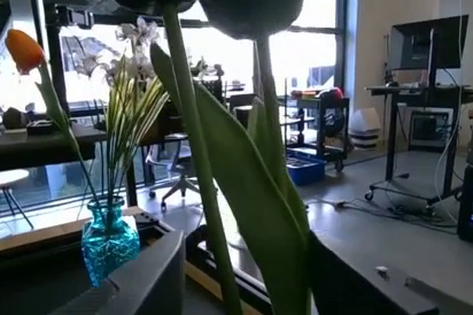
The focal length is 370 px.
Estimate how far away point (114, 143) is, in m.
0.47
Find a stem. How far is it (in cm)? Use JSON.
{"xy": [187, 97], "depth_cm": 10.7}
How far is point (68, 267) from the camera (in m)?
0.58
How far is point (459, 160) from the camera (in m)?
3.22
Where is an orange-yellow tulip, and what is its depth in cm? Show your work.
Position in the image: (23, 48)
Edges: (11, 56), (34, 41)
Apparent span = sqrt((34 - 11)**2 + (56 - 41)**2) = 27 px
Physical span ~ 3.0 cm
Distance = focal length * physical span / apparent span = 370 * 3.0 / 27 = 41.1 cm
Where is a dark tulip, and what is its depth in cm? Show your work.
Position in the image: (250, 2)
Edges: (203, 6), (301, 6)
Apparent span = 301 - 203 = 98 px
Physical span ~ 3.1 cm
Distance = focal length * physical span / apparent span = 370 * 3.1 / 98 = 11.7 cm
